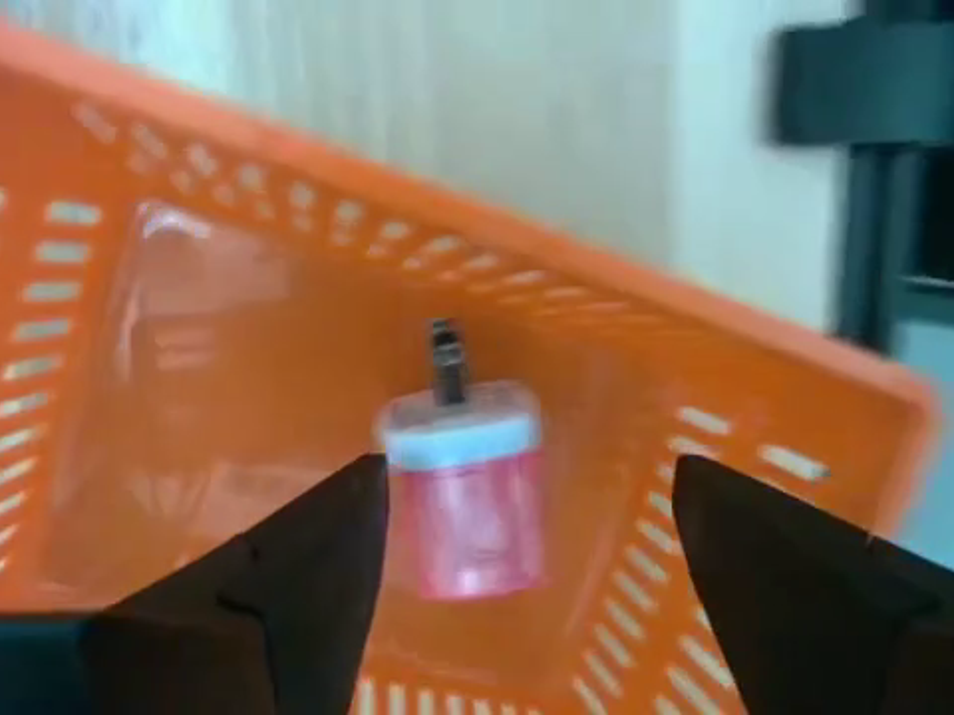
1. How far are the gripper fingertips from the orange basket at x=16, y=151?
I'd put it at 0.088 m.
